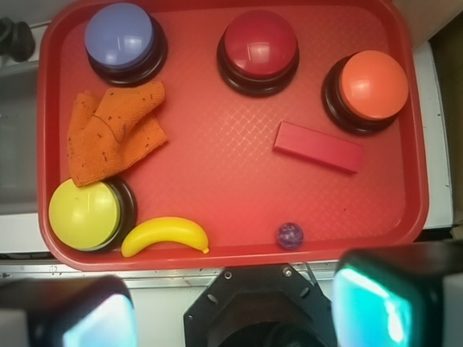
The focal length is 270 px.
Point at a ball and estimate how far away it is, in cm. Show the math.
Pixel: (290, 236)
Endpoints: (290, 222), (290, 249)
Size in pixels = 249 − 222 = 27 px
Actual size ≈ 2.7 cm
Depth = focal length × actual size / size in pixels = 270 × 2.7 / 27 = 27.0 cm
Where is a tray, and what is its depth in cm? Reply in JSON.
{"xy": [233, 153], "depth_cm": 28.6}
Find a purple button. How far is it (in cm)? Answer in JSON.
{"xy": [121, 36], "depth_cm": 25.7}
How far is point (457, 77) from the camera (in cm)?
27.6
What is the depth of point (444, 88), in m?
0.295
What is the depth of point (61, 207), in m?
0.247
